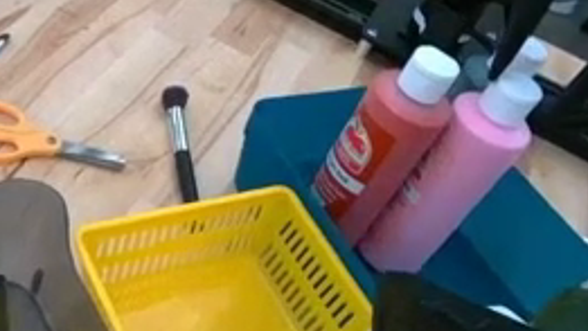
Input: Of the surface at <480, 228> and the surface at <316, 46>, which is a longer way from the camera?
Output: The surface at <316, 46>
Input: So how far away from us is the surface at <104, 190> in this picture?
Output: About 49.6 centimeters
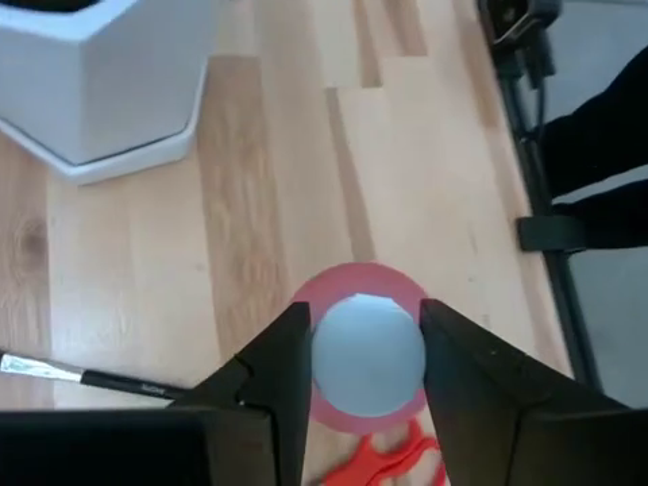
Input: Of the surface at <479, 192> and the surface at <95, 357>, which is a longer way from the camera?
Output: The surface at <479, 192>
Input: So how far away from us is the surface at <178, 245> in this picture?
Output: About 26.4 centimeters
